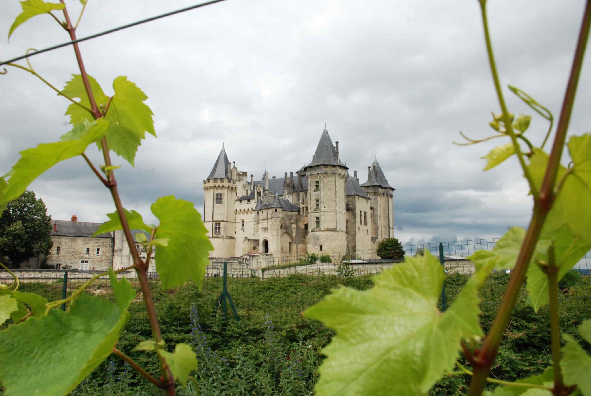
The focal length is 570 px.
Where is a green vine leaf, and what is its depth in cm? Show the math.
Position in the image: (395, 331)
Edge pixels: (319, 372), (490, 270)
Size in pixels = √((490 − 319)² + (372 − 270)²) = 199 px
Physical size ≈ 14.2 cm
Depth = focal length × physical size ÷ size in pixels = 570 × 14.2 ÷ 199 = 40.7 cm
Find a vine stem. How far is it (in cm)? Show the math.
Position in the image: (554, 320)
Edge pixels: (551, 245), (558, 393)
Size in pixels = √((558 − 551)² + (393 − 245)²) = 148 px
Physical size ≈ 10.7 cm
Depth = focal length × physical size ÷ size in pixels = 570 × 10.7 ÷ 148 = 41.2 cm
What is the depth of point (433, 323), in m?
0.409
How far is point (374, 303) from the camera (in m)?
0.410
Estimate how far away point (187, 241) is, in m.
0.433
